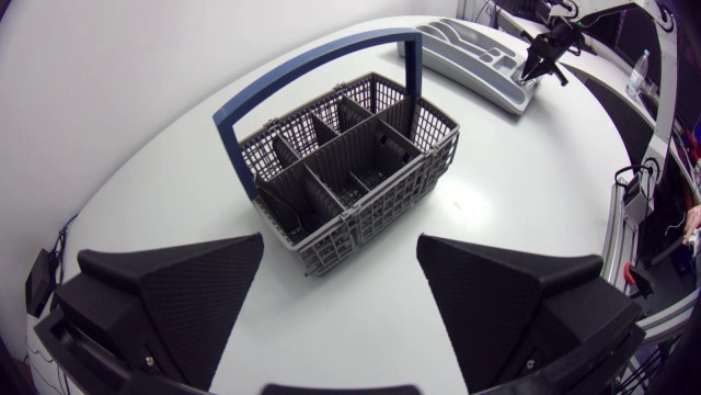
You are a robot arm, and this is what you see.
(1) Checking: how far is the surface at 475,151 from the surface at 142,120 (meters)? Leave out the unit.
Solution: 0.728
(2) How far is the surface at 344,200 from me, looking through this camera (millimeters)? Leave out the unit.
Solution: 312
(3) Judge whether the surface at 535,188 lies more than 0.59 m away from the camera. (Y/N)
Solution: N
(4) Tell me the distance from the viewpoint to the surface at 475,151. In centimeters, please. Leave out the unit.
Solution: 37.1
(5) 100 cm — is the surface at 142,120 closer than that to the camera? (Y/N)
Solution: Y
